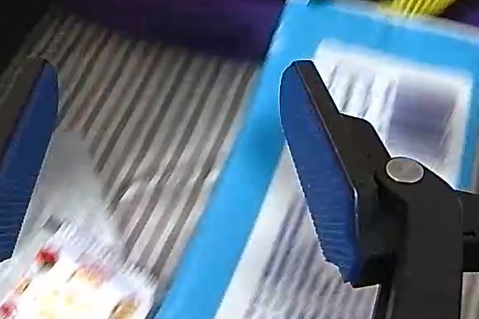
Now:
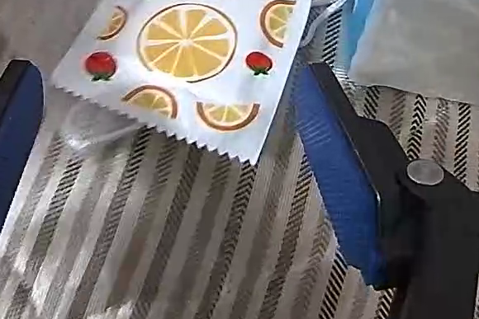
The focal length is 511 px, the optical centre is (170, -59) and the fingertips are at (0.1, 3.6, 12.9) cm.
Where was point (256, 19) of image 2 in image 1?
[107, 314]
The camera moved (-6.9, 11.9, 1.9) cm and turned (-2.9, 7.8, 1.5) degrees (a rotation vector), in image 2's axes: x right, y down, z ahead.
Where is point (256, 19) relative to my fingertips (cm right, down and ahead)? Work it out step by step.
Match in image 1: (107, 314)
Lens distortion: too large to triangulate
Estimated depth ≈ 14.9 cm
Right of the camera = (x − centre x) × depth / focal length = (256 − 170) × 14.9 / 511 = 2.5 cm
Down from the camera = (y − centre y) × depth / focal length = (19 − (-59)) × 14.9 / 511 = 2.3 cm
From the fingertips = (right, down, depth) − fingertips = (2.5, 2.3, 14.9) − (0.1, 3.6, 12.9) = (2.4, -1.3, 2.0) cm
Between the fingers? no
